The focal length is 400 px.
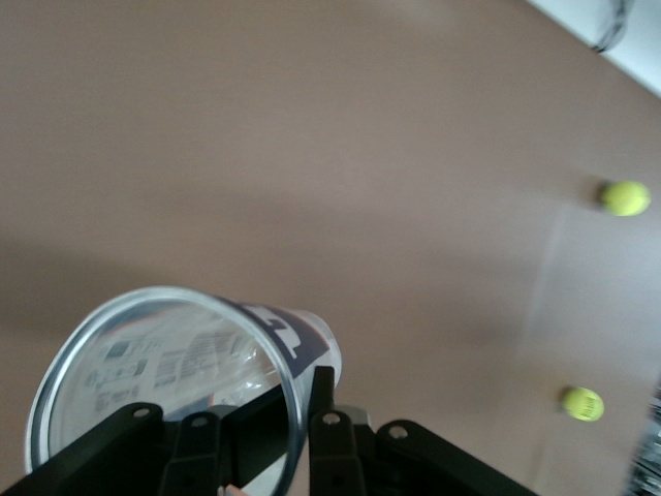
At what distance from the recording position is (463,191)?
1.962ft

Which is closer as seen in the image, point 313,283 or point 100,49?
point 100,49

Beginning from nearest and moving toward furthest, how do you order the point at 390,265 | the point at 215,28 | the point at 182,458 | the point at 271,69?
the point at 182,458 < the point at 215,28 < the point at 271,69 < the point at 390,265

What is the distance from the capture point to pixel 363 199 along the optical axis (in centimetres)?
51.3

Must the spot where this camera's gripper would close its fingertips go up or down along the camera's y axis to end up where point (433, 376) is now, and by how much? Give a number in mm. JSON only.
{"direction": "down", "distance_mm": 144}

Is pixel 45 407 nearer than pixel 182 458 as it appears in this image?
No

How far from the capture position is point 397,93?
1.640 ft

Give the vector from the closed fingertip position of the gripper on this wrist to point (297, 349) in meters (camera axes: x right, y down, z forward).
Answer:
(-0.004, -0.022, 0.001)

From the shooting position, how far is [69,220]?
362 millimetres

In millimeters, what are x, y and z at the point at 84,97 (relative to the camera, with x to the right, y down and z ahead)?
(-217, -135, 345)

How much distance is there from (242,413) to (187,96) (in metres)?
0.350

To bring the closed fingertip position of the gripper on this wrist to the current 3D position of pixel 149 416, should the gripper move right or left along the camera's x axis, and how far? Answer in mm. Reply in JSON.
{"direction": "left", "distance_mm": 43}

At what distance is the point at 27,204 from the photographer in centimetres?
34.3

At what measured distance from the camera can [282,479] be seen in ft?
0.399

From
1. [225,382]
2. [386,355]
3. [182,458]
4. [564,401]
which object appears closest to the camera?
[182,458]

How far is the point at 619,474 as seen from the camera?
118.3 cm

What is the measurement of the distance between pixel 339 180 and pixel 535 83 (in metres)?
0.379

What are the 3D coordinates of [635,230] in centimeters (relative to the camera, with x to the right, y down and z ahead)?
(68.1, -4.8, 89.4)

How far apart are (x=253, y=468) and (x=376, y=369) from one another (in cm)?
52.3

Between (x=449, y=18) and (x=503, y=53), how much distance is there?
0.370 feet

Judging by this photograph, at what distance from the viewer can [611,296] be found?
0.909 m

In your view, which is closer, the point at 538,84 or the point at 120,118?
the point at 120,118

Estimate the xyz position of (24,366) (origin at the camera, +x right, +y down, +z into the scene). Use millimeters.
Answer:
(-289, 106, 371)

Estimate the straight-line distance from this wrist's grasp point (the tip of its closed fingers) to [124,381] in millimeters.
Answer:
87

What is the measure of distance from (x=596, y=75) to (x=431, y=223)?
0.428 metres

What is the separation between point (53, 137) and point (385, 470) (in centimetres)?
38.1

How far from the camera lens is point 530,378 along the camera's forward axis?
0.813 m
